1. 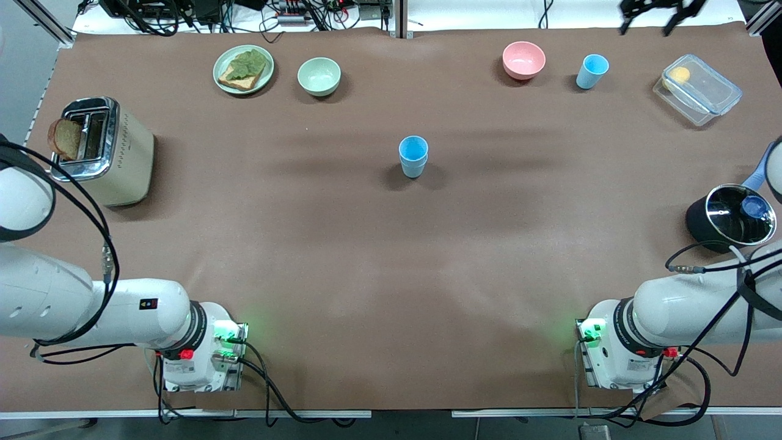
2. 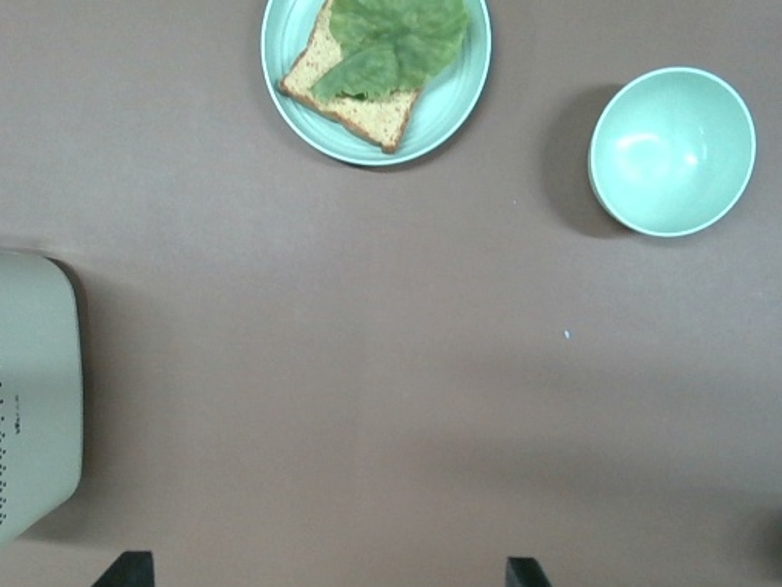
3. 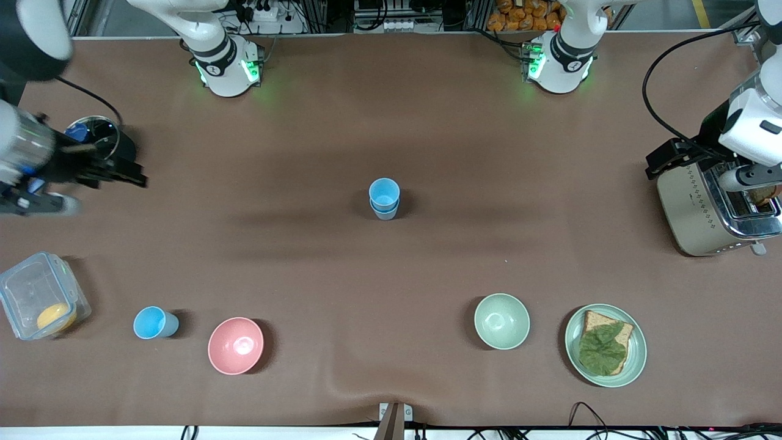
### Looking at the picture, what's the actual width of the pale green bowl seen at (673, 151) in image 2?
13.7 centimetres

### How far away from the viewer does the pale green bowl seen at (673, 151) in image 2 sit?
52.6 centimetres

